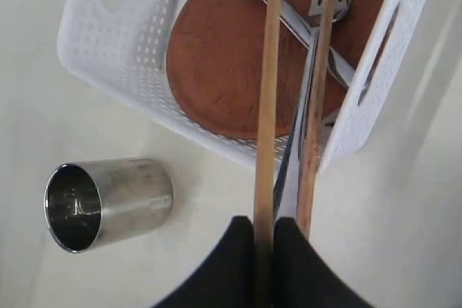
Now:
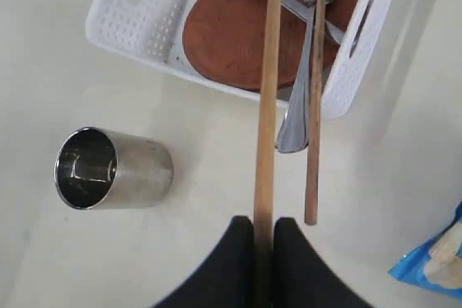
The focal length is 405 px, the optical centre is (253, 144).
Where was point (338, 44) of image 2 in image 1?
[346, 87]
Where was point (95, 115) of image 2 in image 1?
[95, 121]
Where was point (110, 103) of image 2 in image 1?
[108, 108]
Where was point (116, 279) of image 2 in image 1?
[125, 294]
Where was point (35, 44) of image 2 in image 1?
[31, 34]
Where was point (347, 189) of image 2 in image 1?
[361, 238]
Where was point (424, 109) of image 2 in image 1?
[459, 152]
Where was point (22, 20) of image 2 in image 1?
[17, 6]
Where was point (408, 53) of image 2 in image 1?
[443, 77]
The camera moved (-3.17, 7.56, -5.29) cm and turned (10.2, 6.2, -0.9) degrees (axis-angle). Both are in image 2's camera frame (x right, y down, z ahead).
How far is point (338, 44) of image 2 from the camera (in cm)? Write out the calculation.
In image 1: (346, 87)
Lens distortion: small
With the camera's turn undone = (346, 87) rotated by (-10.2, -6.2, 0.9) degrees = (300, 161)
Disparity in y = 161 - 44 = 117 px
Pixels from centre = 161 - 144 = 17 px
Depth = (focal length × move down - pixels from centre × move ahead) / disparity = (405 × 7.56 - 17 × (-5.29)) / 117 = (3061.8 - (-89.93)) / 117 = 3151.73 / 117 = 26.9 cm
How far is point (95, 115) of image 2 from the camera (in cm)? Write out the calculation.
In image 1: (95, 121)
Lens distortion: small
With the camera's turn undone = (95, 121) rotated by (-10.2, -6.2, 0.9) degrees = (41, 191)
Disparity in y = 191 - 115 = 76 px
Pixels from centre = 191 - 144 = 47 px
Depth = (focal length × move down - pixels from centre × move ahead) / disparity = (405 × 7.56 - 47 × (-5.29)) / 76 = (3061.8 - (-248.63)) / 76 = 3310.43 / 76 = 43.6 cm
